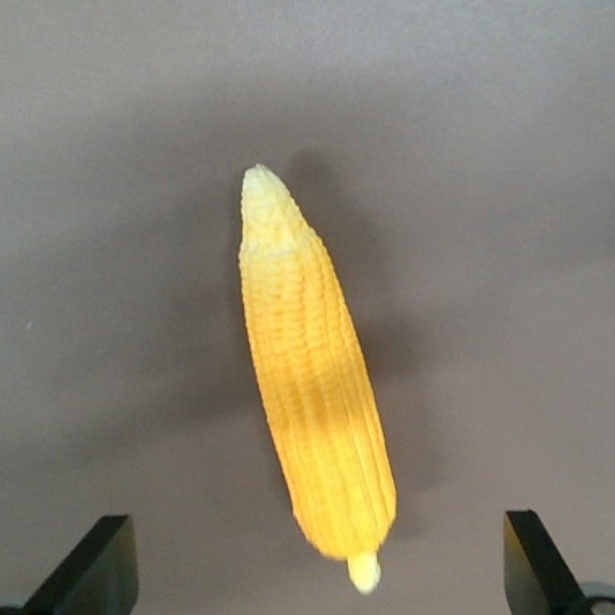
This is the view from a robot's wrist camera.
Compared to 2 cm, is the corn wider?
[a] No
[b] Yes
[b]
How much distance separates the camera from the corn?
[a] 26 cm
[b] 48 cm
[a]
